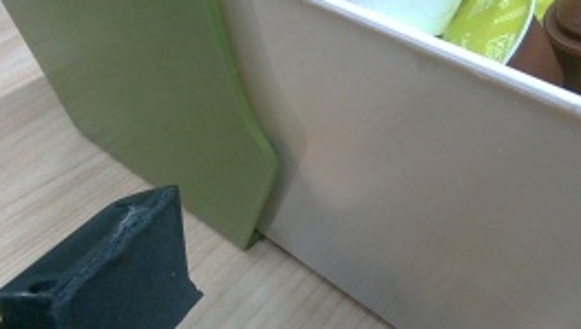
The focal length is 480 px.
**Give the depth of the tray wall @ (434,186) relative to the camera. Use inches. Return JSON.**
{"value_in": 3.5}

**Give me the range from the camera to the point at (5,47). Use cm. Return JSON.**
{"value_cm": 31.9}

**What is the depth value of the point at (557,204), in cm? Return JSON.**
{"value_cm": 7.2}

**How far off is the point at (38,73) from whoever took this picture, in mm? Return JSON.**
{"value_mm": 295}

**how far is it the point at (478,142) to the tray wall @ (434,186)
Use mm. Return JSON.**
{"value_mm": 16}

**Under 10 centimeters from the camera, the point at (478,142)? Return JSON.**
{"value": true}

